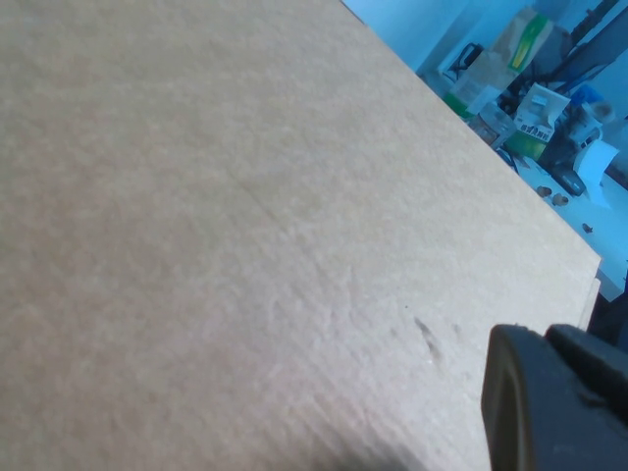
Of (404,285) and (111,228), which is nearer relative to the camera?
(111,228)

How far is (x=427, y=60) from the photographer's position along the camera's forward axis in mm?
1437

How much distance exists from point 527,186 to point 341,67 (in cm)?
10.1

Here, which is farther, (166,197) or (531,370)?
(166,197)

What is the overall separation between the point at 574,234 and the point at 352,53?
0.125m

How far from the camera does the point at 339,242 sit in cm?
15.5

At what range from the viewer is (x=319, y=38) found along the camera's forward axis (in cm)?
23.7

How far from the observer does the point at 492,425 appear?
11.2 cm

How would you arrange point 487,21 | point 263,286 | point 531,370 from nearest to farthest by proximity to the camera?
1. point 531,370
2. point 263,286
3. point 487,21

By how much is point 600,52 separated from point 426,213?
7.308 ft

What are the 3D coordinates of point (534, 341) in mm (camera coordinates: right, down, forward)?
(40, 17, 106)

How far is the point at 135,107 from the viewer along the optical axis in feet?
0.465

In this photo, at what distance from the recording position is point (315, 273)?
0.141m

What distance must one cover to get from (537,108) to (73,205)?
4.838 feet

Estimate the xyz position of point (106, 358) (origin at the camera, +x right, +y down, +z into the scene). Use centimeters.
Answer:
(-3.3, 1.9, 9.7)

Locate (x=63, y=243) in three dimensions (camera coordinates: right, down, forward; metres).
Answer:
(-0.043, 0.000, 0.106)

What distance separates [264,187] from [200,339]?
0.053 m

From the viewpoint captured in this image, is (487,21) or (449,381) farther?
(487,21)

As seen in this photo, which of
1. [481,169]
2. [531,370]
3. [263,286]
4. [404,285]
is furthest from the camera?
[481,169]

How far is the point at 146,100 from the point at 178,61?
0.025 metres

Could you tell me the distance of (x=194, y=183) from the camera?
137mm

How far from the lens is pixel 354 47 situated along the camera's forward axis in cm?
25.4

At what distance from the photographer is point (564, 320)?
20.4 cm
